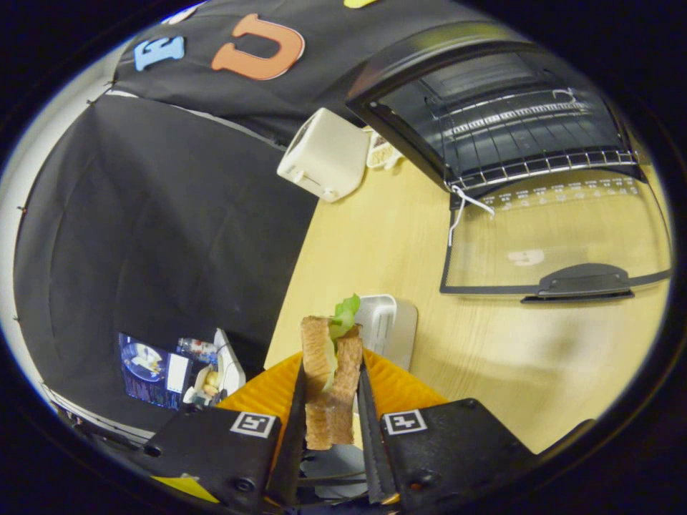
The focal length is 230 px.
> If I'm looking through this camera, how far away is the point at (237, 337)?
Looking through the camera, the point at (237, 337) is about 96.0 cm away.
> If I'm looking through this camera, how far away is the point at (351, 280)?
Looking through the camera, the point at (351, 280) is about 37.2 cm away.
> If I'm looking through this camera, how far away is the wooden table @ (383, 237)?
Looking through the camera, the wooden table @ (383, 237) is about 35.9 cm away.
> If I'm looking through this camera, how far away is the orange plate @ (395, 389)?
Looking through the camera, the orange plate @ (395, 389) is about 8.7 cm away.
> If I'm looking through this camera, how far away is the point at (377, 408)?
Looking through the camera, the point at (377, 408) is about 7.3 cm away.
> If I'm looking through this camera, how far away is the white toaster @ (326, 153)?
Looking through the camera, the white toaster @ (326, 153) is about 38.8 cm away.
